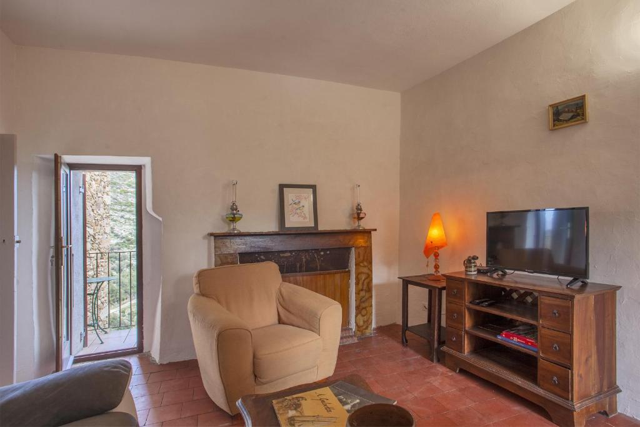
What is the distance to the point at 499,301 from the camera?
2518 mm

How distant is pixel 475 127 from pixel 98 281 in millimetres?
3954

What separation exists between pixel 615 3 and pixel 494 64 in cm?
82

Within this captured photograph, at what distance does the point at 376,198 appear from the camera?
372 centimetres

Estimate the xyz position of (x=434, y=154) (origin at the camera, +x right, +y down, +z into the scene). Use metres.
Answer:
(1.16, -0.60, 3.40)

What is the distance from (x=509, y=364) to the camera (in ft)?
7.61

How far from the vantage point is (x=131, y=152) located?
2836mm

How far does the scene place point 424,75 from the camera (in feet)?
11.0

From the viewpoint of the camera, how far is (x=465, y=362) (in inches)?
98.4

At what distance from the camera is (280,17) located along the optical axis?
2.34 meters

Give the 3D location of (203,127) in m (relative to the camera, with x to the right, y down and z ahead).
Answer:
(-1.06, -0.78, 3.03)

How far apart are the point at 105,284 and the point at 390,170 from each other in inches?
141

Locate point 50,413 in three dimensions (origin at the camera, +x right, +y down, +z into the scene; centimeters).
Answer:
(-80, 60, 100)

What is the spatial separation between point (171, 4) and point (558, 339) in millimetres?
3127

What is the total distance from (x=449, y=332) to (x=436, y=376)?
1.12 ft

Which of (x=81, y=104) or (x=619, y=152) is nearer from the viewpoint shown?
(x=619, y=152)

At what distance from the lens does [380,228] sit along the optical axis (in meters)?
3.74

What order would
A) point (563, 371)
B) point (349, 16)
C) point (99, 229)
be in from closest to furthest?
1. point (563, 371)
2. point (349, 16)
3. point (99, 229)

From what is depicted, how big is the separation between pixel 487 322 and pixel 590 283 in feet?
2.47

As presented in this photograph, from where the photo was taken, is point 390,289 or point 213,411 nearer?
point 213,411

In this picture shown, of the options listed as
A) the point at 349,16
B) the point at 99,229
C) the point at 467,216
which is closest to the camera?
the point at 349,16

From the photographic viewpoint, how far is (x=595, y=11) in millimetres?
2146

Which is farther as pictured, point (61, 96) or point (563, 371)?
point (61, 96)
